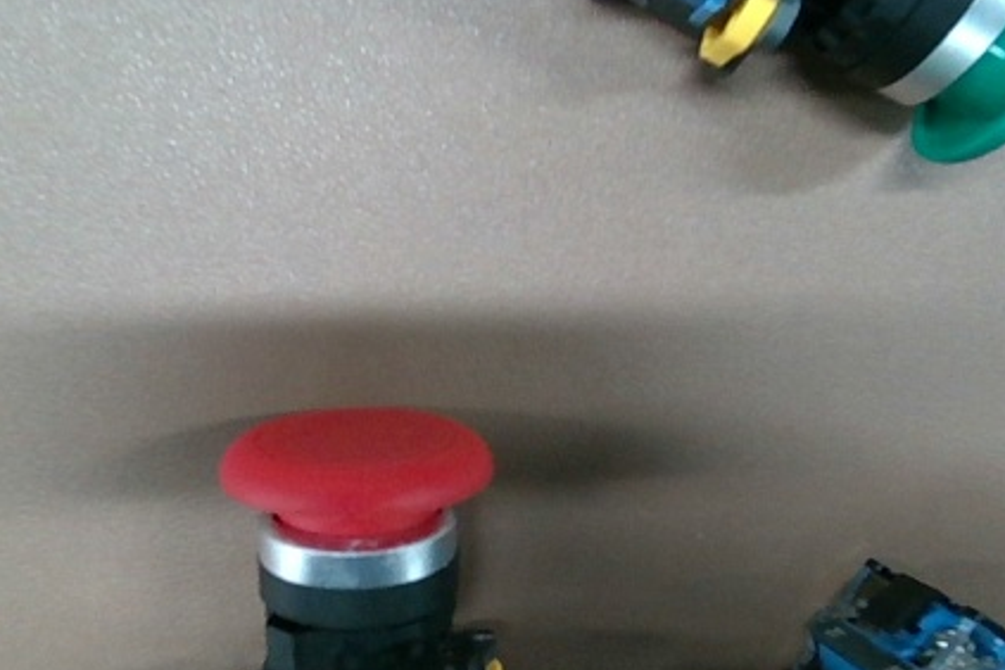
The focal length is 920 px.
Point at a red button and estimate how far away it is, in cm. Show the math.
Location: (364, 478)
Opposite edges: (222, 477), (490, 477)
Apparent size = 490 − 222 = 268 px
Actual size ≈ 3.8 cm
Depth = focal length × actual size ÷ apparent size = 920 × 3.8 ÷ 268 = 13.0 cm
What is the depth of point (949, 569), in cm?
16.5
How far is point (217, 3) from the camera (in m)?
0.139
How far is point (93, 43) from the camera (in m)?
0.138
